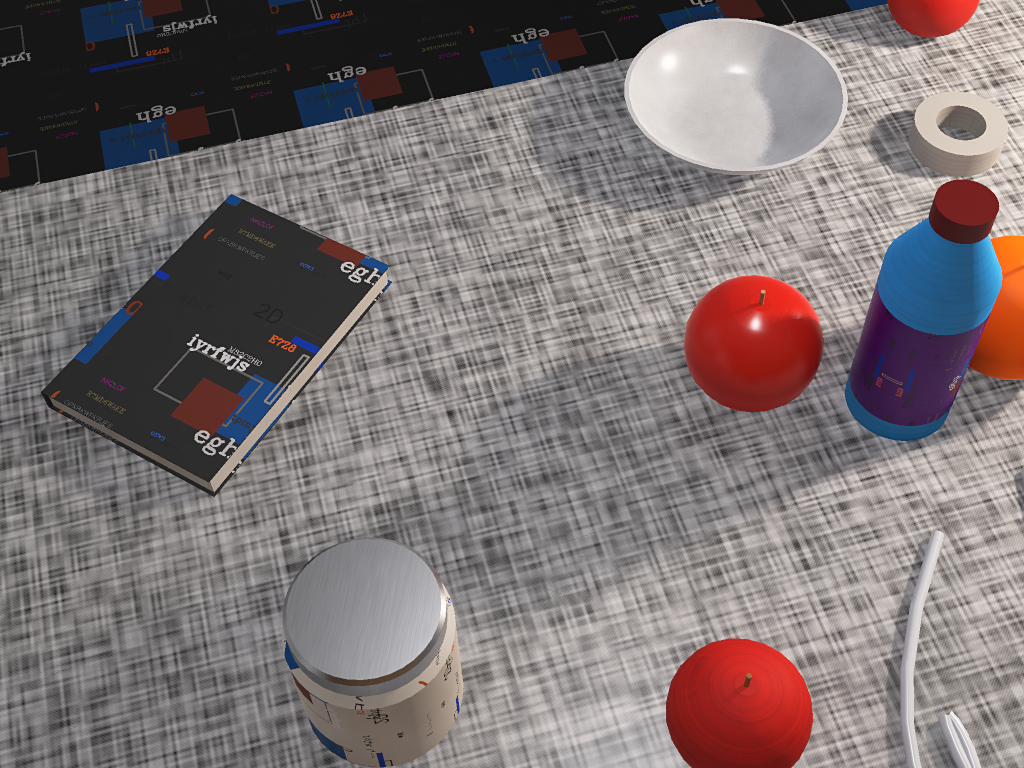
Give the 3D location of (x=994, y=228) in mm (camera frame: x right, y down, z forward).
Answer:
(301, -97, 857)

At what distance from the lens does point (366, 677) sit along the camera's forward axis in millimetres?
587

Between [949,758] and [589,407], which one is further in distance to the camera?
[589,407]

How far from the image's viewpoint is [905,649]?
688 mm

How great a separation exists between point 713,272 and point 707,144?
0.106 meters

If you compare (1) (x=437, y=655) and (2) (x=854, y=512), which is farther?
(2) (x=854, y=512)

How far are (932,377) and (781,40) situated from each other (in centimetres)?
31.0

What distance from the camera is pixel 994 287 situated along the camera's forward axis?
2.225 ft

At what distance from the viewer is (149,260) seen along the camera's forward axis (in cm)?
85.7

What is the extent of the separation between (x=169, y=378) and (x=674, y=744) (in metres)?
0.351

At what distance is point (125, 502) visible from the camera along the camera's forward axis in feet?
2.474

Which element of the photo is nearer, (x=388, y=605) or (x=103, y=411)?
(x=388, y=605)

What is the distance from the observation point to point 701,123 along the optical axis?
911mm

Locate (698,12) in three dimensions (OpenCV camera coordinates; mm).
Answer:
(315, -627, 2318)

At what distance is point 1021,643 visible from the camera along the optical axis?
2.276 feet

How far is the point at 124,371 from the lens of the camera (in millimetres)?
786

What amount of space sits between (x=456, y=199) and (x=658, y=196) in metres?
0.129
